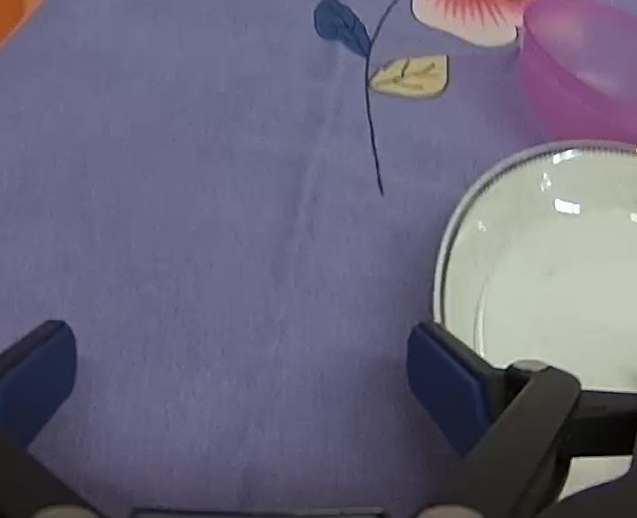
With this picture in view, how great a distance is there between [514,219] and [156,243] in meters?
0.114

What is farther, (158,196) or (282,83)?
(282,83)

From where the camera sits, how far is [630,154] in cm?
22.5

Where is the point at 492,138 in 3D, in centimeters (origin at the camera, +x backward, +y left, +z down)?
(-26.6, -7.3, -4.9)

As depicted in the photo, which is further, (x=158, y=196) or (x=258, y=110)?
(x=258, y=110)

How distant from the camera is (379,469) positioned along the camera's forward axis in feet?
0.543

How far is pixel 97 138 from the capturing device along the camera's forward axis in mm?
228

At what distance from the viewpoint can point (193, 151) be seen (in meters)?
0.232

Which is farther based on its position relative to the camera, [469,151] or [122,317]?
[469,151]

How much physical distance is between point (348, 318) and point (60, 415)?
0.286 ft

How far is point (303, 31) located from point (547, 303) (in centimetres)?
17.5

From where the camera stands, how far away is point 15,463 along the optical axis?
0.231 feet

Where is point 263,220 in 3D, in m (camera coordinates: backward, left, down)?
(-0.216, 0.018, -0.013)

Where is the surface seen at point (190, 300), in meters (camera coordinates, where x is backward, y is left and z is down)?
(-0.191, 0.037, 0.013)

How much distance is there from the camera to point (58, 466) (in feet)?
0.493

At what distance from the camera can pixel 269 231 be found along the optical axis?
21.3 cm

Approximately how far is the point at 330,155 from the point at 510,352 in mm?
101

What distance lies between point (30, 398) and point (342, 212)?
0.132 m

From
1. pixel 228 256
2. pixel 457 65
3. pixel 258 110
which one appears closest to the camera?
pixel 228 256

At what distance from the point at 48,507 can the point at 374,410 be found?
123 millimetres

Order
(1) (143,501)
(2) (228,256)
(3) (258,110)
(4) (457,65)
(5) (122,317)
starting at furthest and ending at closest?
(4) (457,65), (3) (258,110), (2) (228,256), (5) (122,317), (1) (143,501)

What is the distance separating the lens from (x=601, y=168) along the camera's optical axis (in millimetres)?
223

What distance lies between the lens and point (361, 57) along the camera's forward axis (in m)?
0.290
